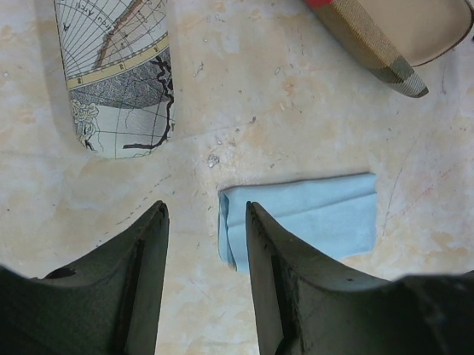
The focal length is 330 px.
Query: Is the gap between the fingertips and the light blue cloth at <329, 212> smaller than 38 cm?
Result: Yes.
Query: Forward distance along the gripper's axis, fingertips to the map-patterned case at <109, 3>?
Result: 9.9 cm.
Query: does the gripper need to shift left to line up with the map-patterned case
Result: Yes.
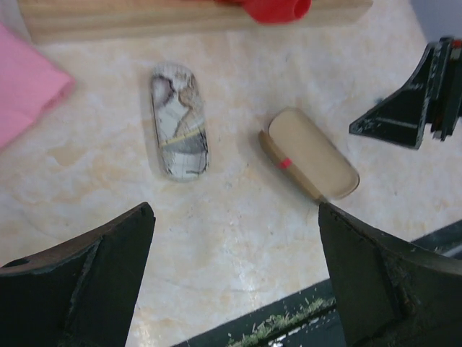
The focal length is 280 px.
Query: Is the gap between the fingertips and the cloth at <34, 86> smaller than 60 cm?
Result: Yes.
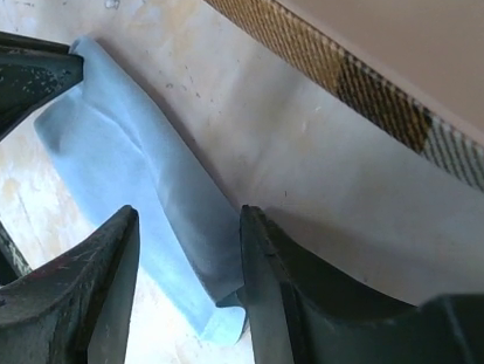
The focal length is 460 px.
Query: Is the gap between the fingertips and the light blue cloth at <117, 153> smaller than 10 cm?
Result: Yes.
